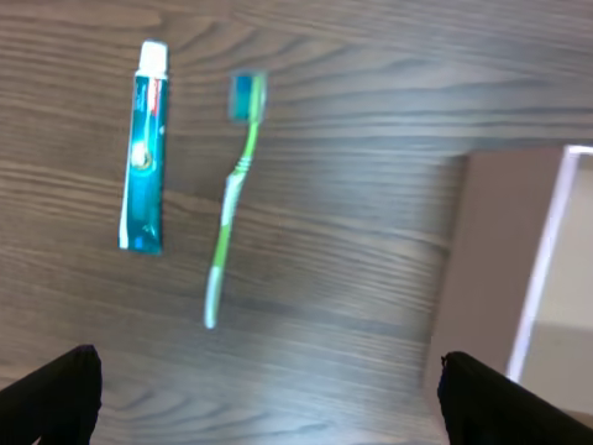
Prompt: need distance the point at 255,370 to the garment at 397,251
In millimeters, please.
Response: The camera can't see the garment from here.

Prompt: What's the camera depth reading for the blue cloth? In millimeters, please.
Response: This image doesn't seem to have a blue cloth in it.

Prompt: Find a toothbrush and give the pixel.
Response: 230,210

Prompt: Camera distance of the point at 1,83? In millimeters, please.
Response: 280 mm

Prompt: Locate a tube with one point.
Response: 145,155

